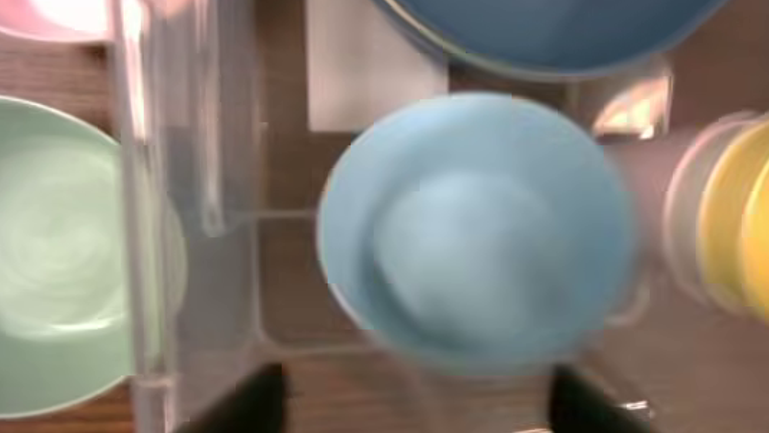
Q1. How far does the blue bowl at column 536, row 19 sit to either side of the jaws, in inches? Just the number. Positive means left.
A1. -2.2

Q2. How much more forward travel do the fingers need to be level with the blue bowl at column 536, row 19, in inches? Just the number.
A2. 6.6

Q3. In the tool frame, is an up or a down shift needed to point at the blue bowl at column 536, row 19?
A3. up

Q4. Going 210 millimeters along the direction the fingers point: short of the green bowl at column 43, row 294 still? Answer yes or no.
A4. No

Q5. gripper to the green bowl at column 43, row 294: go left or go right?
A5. left

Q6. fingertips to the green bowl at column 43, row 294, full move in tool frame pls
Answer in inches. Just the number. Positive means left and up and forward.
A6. [6.7, -2.0, 4.0]

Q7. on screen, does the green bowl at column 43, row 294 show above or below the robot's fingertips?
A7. Above

